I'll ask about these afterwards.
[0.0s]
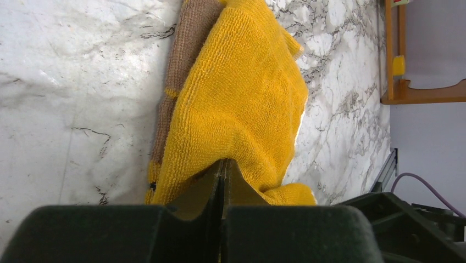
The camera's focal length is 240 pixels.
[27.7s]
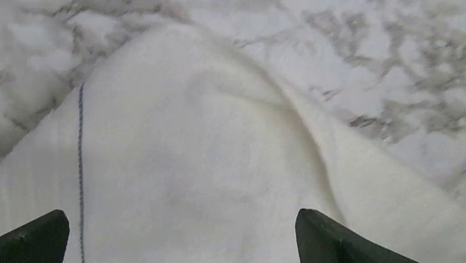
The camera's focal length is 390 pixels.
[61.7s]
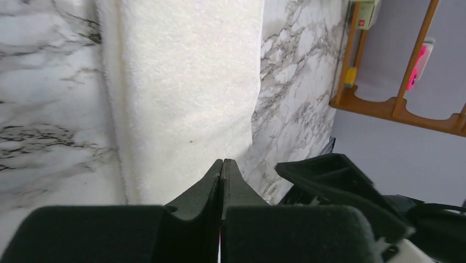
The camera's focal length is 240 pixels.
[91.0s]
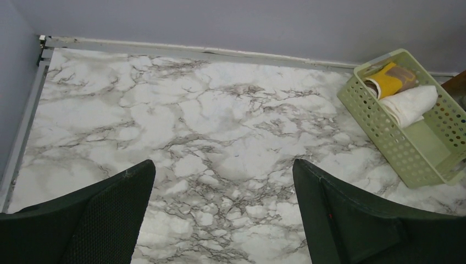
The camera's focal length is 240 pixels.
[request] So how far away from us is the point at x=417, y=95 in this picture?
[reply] 550 mm
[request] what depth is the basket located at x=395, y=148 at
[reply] 506 mm
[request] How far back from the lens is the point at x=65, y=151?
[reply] 397 mm
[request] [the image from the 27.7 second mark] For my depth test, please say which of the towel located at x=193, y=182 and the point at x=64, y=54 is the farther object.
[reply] the towel located at x=193, y=182
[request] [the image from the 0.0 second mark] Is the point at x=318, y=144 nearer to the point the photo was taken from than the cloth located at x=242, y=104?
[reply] nope
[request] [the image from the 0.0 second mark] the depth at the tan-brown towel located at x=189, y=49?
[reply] 127 mm
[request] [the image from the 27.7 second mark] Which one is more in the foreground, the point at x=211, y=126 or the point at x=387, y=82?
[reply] the point at x=211, y=126
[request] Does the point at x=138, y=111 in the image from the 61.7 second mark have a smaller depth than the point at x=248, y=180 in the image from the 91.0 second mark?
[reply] yep
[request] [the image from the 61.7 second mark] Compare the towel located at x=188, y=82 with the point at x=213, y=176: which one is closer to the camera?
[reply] the point at x=213, y=176
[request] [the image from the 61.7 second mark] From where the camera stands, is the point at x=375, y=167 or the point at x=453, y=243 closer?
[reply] the point at x=453, y=243
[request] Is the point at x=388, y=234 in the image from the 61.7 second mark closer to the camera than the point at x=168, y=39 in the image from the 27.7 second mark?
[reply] yep
